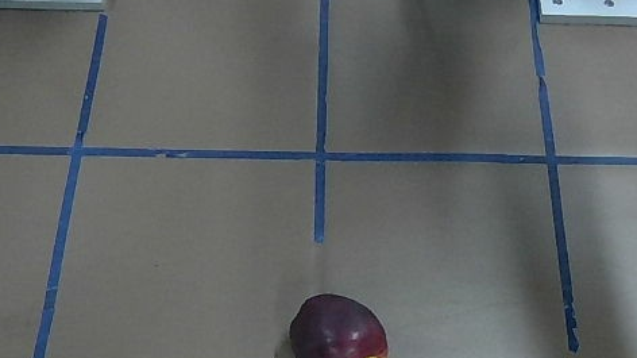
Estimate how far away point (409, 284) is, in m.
0.902
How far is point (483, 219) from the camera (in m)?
0.943
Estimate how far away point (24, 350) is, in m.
0.852
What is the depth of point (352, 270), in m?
0.906
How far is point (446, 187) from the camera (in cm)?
95.8
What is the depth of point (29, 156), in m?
0.953
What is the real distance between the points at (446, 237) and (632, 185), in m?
0.206
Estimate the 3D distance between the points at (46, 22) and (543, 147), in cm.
56.3
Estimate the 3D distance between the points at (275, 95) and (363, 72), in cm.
10.1
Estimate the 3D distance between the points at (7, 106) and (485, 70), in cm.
51.0
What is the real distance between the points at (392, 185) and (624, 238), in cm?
23.9
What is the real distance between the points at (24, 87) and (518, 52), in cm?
53.5
